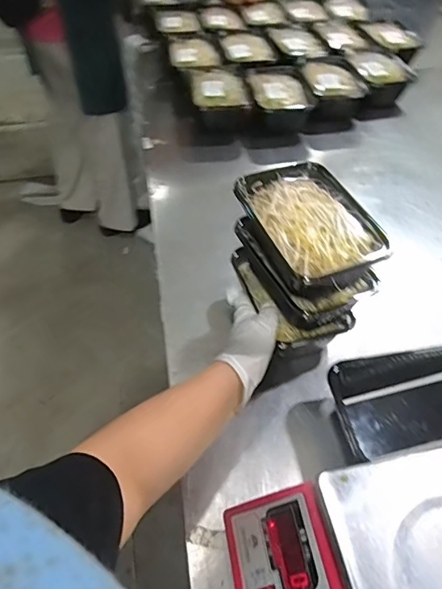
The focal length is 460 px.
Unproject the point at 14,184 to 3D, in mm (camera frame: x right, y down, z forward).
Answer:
(-951, -506, 2104)

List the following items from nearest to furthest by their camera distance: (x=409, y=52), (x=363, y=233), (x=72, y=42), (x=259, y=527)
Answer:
(x=259, y=527)
(x=363, y=233)
(x=409, y=52)
(x=72, y=42)

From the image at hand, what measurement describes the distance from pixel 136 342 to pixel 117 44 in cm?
88.1

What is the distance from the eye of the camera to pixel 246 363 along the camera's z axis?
49.4 cm

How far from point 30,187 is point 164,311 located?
1.656 meters

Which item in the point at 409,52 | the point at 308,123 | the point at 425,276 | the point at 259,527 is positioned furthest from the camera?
the point at 409,52

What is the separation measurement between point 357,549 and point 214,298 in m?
0.390

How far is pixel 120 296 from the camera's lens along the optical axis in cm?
167.8

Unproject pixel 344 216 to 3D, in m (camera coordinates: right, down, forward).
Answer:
(0.138, -0.087, 0.510)

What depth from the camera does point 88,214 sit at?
193.6cm

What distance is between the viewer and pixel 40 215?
1.973m

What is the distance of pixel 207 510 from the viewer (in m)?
0.489

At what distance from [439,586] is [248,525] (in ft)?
0.549

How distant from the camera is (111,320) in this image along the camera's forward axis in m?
1.599

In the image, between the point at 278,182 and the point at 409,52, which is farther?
the point at 409,52

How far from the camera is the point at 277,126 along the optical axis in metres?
0.961

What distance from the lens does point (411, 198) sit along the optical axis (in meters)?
0.848

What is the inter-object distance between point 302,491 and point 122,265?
4.785 feet

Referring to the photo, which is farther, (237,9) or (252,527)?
(237,9)

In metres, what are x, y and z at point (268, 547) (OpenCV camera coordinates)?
(0.044, 0.234, 0.423)

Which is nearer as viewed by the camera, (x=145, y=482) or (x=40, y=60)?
(x=145, y=482)

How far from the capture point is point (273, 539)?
1.402ft

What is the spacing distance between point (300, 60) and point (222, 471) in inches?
36.85
